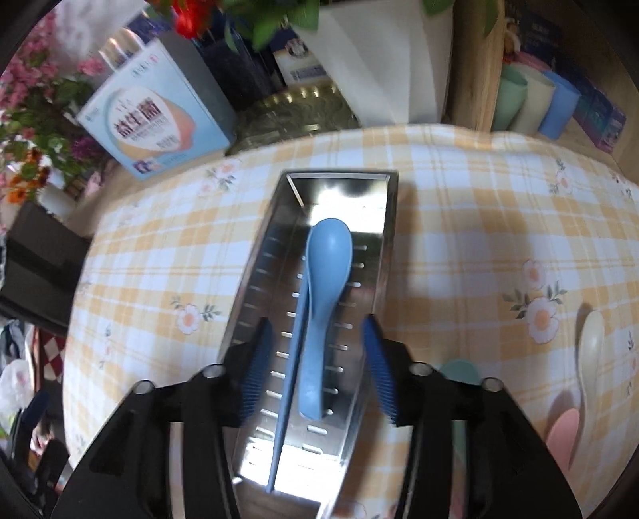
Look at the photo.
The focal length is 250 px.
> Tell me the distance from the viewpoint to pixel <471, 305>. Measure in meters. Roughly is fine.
It's roughly 0.15 m from the lens.
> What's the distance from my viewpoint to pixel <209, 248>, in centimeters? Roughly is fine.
Pixel <209, 248> sits about 24 cm away.
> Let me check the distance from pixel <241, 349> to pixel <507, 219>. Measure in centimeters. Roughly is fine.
roughly 23 cm
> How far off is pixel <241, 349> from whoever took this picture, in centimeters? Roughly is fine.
It's about 9 cm away.
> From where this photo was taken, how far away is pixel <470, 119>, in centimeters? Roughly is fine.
Roughly 20 cm.
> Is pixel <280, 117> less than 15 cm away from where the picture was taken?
No
